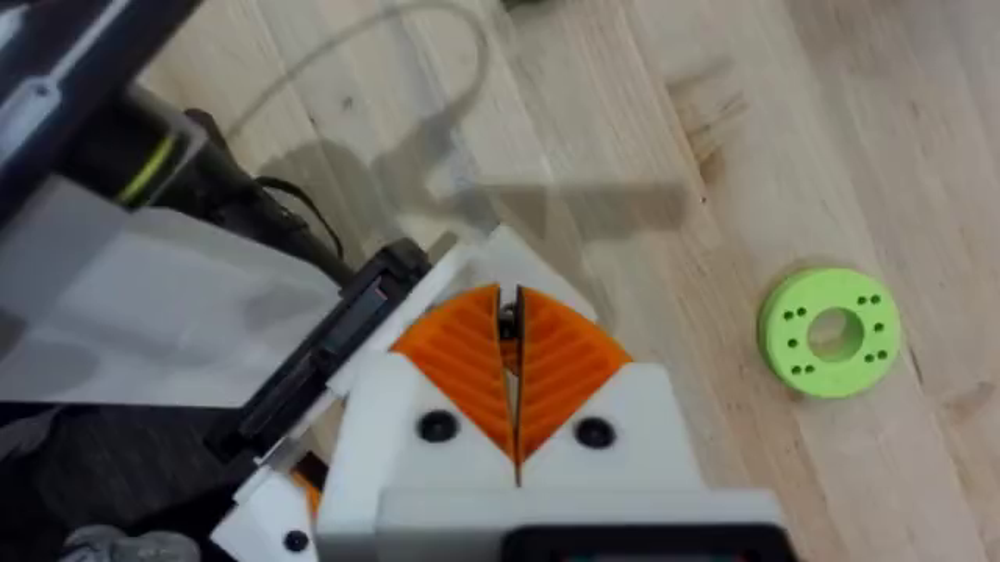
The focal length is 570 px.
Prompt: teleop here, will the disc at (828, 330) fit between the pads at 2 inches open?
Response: no

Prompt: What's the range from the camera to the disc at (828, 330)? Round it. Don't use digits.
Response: sixteen inches

